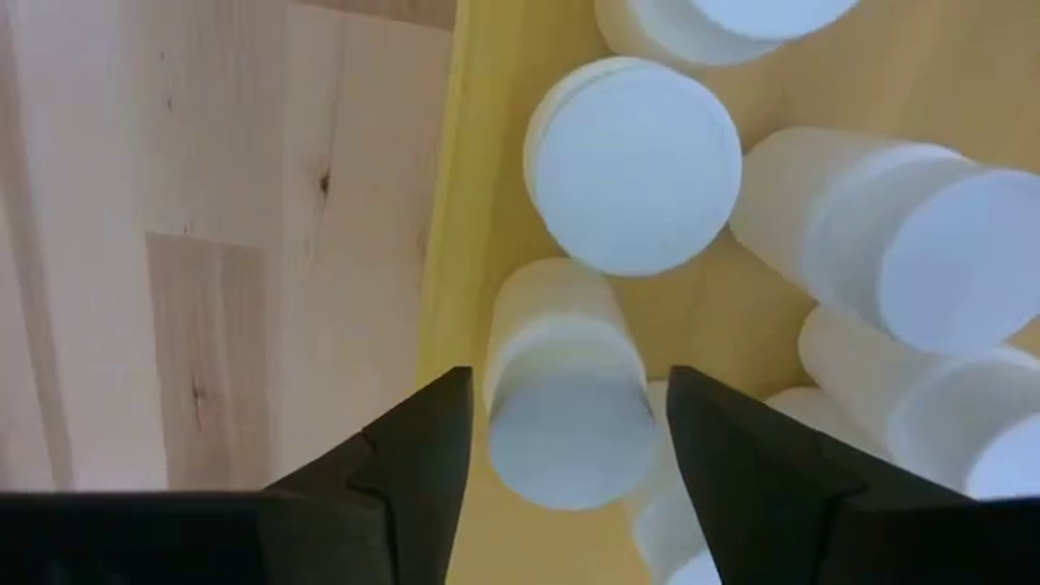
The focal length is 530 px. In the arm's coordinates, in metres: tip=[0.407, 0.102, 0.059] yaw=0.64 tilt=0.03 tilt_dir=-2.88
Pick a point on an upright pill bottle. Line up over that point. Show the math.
Upright pill bottle: pixel (556, 408)
Spot straight below the gripper: (573, 385)
Offset right in the picture ≈ -0.003 m
Offset up in the picture ≈ -0.004 m
Picture right, in the arm's axes = (cos(yaw), sin(yaw)) = (cos(0.64), sin(0.64)) = (0.802, 0.597)
Picture up, in the arm's axes = (-sin(yaw), cos(yaw)) = (-0.597, 0.802)
Move = offset right · picture right + offset up · picture up = -0.003 · (0.802, 0.597) + (-0.004) · (-0.597, 0.802) = (0.000, -0.005) m
Goal = tip + move = (0.407, 0.102) + (0.000, -0.005) = (0.407, 0.097) m
Length of the move = √(0.000² + (-0.005)²) = 0.005 m
Lined up before the move (within 0.02 m)? 0.005 < 0.02, so yes
